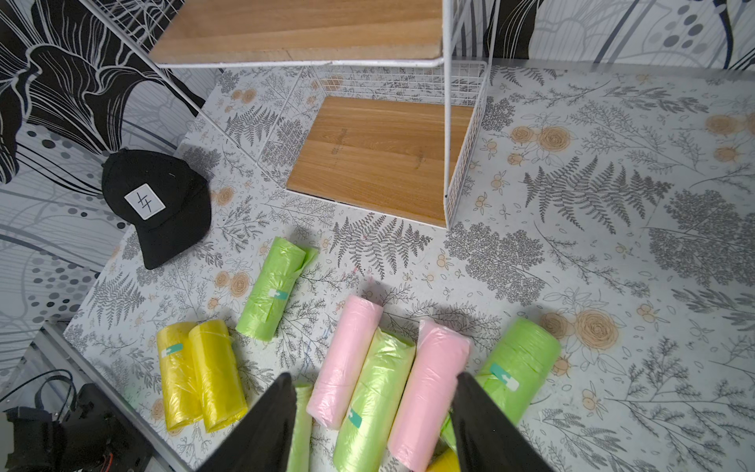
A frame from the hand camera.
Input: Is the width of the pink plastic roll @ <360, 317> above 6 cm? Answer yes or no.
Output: no
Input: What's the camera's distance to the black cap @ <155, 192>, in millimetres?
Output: roughly 486 mm
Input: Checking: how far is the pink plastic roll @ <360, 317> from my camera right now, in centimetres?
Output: roughly 32.8 cm
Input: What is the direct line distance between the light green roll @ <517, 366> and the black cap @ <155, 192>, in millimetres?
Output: roughly 621 mm
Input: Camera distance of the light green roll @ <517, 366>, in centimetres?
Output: roughly 26.5 cm
